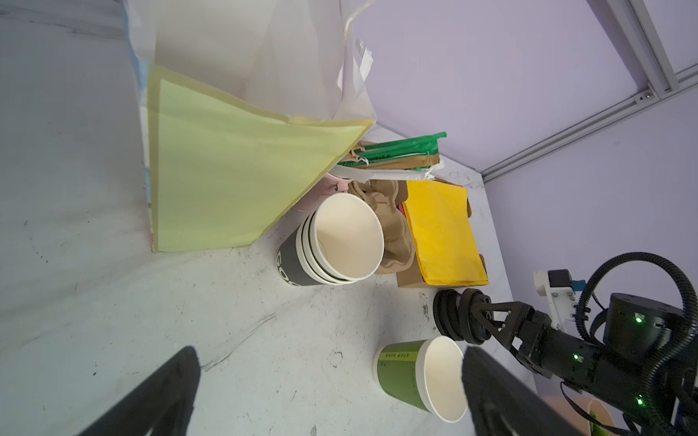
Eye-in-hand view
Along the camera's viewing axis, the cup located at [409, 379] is 34.1 centimeters out.
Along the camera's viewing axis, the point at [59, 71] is 28.5 centimeters out.
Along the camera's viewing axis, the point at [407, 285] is 47.6 centimeters out.
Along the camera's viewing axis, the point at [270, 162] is 15.9 centimeters out.
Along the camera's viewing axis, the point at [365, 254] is 30.8 centimeters out.
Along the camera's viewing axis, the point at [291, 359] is 34.2 centimeters out.
